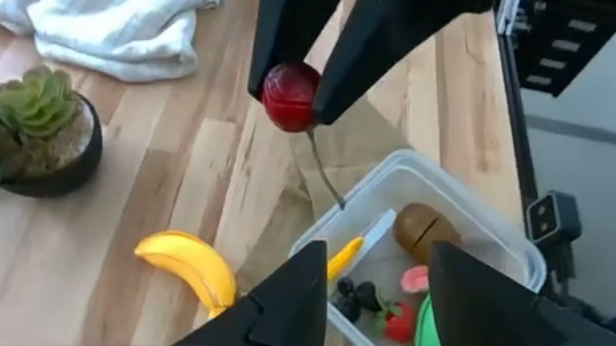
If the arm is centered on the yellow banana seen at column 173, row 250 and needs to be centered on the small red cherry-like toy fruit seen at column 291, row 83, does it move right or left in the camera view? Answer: right
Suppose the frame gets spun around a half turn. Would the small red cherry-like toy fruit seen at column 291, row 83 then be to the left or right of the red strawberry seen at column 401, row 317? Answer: right
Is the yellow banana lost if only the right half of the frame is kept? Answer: yes
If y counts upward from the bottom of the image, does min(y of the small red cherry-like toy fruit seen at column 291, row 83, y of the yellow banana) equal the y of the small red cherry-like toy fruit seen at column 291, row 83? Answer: no
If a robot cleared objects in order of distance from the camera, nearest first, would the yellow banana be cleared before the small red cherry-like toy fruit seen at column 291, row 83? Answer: no
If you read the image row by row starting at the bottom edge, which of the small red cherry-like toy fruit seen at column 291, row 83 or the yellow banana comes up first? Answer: the yellow banana
